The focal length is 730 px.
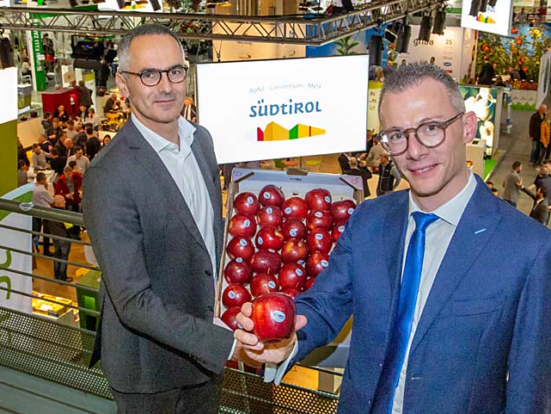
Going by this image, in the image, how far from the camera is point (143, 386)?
6.83 feet

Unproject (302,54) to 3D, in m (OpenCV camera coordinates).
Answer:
(0.52, -2.94, 14.27)

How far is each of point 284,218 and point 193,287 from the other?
1.17 m

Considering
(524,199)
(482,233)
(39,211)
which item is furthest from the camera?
(524,199)

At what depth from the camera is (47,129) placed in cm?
1519

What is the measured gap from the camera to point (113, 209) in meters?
1.90

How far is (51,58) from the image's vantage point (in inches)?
941

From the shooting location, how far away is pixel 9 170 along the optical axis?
32.4 feet

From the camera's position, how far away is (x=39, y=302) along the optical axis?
7051 millimetres

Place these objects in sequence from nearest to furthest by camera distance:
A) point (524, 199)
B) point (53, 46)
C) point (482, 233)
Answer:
point (482, 233)
point (524, 199)
point (53, 46)

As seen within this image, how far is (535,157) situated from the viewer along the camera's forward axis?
49.6 ft

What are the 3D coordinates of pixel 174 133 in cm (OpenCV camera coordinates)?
(-29, -21, 213)

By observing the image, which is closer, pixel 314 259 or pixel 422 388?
pixel 422 388

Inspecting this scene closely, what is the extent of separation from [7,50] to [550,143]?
10607 millimetres

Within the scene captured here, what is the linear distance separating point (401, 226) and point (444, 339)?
289mm

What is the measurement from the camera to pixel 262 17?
35.8 ft

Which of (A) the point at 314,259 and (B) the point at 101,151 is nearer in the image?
(B) the point at 101,151

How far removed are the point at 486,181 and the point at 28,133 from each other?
945 cm

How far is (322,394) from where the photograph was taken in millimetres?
2775

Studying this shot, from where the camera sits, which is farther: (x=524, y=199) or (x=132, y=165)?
(x=524, y=199)

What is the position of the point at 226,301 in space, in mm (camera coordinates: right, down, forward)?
(-191, 370, 2869)

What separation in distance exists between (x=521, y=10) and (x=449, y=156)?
2244cm

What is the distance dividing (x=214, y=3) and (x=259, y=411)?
11.4 m
